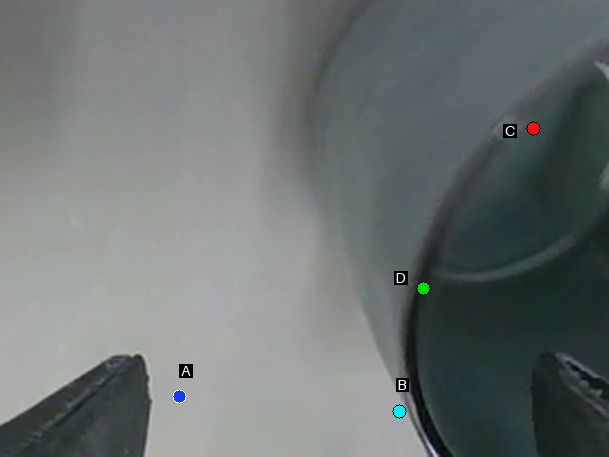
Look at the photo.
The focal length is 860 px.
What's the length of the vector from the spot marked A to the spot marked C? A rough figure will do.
108 millimeters
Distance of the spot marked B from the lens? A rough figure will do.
231 millimeters
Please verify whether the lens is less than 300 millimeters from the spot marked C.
Yes
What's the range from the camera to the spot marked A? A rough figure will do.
215 millimeters
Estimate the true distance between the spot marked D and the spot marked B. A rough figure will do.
122 millimeters
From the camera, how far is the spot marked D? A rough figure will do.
116 millimeters
